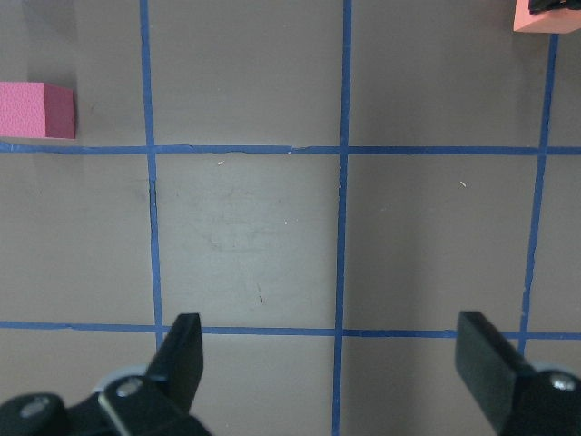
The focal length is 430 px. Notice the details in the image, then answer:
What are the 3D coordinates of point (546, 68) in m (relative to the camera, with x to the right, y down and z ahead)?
(0.291, -0.173, 0.496)

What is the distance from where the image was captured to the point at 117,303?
1.846 ft

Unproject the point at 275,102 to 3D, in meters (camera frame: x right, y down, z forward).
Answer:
(-0.027, -0.138, 0.513)

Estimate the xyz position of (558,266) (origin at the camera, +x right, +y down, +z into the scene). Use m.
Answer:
(0.330, 0.063, 0.535)

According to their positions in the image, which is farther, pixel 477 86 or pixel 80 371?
pixel 80 371

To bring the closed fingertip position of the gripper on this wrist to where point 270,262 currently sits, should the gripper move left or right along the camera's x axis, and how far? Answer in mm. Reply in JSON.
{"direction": "left", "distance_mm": 46}

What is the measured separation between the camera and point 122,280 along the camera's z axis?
55.7 centimetres

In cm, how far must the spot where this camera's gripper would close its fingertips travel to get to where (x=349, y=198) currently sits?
37.9

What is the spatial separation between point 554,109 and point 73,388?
0.72 metres

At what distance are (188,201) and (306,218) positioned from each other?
0.15 meters

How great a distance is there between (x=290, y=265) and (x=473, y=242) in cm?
23.3

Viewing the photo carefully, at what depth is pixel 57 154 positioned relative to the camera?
0.53 meters

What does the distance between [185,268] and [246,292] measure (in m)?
0.09

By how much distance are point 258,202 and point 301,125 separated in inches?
4.28

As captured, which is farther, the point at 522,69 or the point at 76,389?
the point at 76,389

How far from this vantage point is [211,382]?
577 millimetres

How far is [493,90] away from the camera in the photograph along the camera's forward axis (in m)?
0.50

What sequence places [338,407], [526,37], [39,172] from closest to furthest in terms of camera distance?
[526,37]
[39,172]
[338,407]

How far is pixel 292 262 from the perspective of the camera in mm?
546

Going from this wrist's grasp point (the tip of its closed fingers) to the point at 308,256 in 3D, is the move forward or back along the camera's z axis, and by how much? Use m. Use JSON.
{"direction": "forward", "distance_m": 0.384}

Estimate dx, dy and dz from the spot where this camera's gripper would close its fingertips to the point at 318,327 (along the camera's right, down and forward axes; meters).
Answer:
(0.015, 0.107, 0.400)

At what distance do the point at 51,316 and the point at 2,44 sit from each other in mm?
350

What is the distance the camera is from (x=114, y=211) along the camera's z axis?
54.2 cm

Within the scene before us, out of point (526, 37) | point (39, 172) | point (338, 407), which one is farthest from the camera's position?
point (338, 407)

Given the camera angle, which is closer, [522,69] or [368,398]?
[522,69]

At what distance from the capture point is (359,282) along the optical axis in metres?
0.55

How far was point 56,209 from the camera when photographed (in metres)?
0.54
